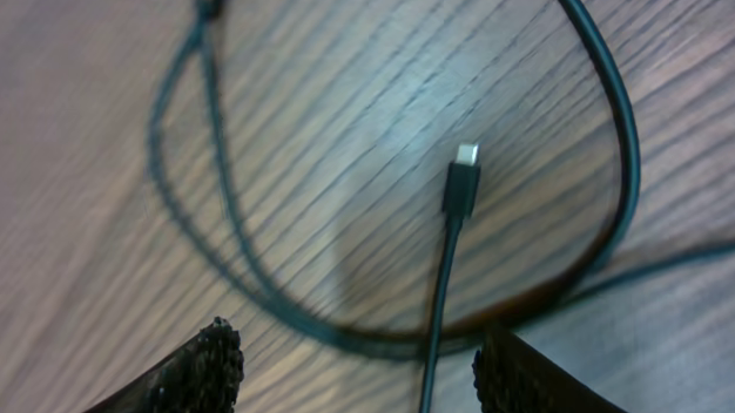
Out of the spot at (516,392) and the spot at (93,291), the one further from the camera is the spot at (93,291).
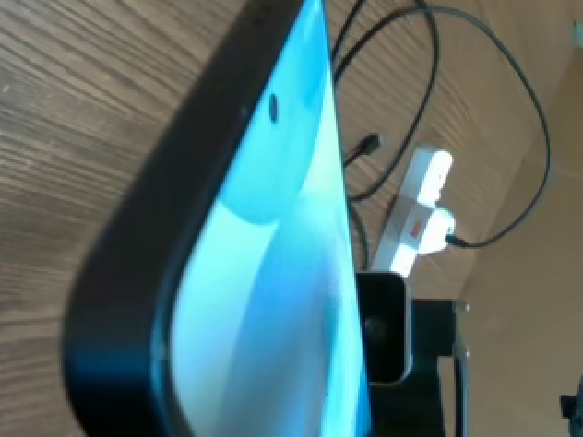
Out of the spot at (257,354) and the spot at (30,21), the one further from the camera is the spot at (30,21).
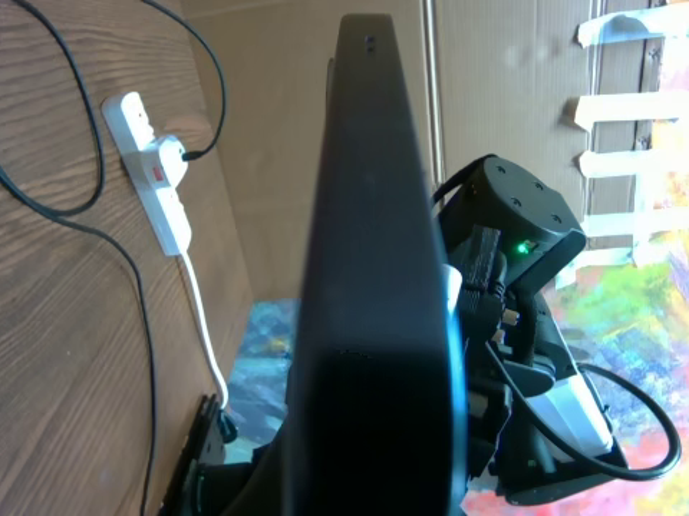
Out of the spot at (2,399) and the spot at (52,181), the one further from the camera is the spot at (52,181).
